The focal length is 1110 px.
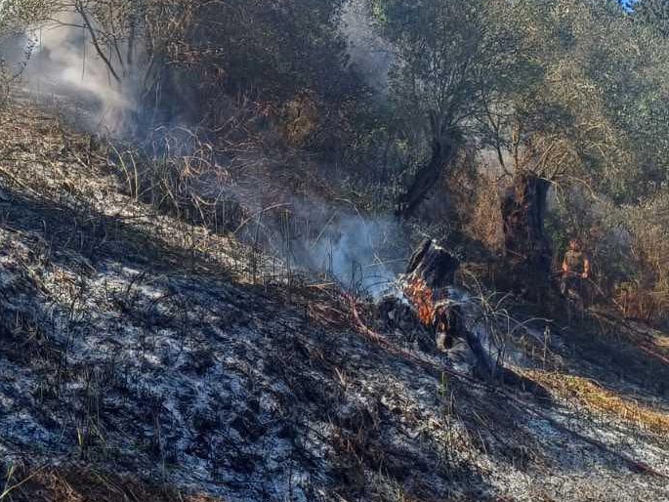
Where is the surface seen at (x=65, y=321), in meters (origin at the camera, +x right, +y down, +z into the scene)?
(-1.62, 0.43, 6.71)

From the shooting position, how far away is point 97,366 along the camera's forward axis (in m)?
6.32

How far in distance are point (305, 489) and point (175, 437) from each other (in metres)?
0.76

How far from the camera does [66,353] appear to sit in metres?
6.38

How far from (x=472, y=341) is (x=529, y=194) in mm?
6556

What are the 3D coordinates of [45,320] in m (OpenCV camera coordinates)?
(-1.72, 0.42, 6.62)

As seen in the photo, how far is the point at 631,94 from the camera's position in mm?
18652

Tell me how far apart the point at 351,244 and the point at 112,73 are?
11.0 ft

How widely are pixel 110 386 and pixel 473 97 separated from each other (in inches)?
382

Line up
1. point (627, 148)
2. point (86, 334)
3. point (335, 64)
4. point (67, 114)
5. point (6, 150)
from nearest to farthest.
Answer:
point (86, 334) < point (6, 150) < point (67, 114) < point (335, 64) < point (627, 148)

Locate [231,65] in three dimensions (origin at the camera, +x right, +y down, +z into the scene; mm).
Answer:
(-1235, -2229, 13453)

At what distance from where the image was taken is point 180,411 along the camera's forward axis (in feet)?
20.6

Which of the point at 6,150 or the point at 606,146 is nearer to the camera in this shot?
the point at 6,150

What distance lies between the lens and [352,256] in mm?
11853

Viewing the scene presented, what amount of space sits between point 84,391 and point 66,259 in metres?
1.76

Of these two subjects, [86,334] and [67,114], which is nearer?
[86,334]

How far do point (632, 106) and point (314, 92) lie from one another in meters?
6.45

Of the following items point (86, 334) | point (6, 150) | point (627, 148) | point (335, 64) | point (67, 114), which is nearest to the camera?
point (86, 334)

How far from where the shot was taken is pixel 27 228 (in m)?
8.09

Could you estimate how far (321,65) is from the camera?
14303 millimetres

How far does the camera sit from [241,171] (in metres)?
12.3

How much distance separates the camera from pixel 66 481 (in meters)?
4.92

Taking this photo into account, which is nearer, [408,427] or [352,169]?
[408,427]
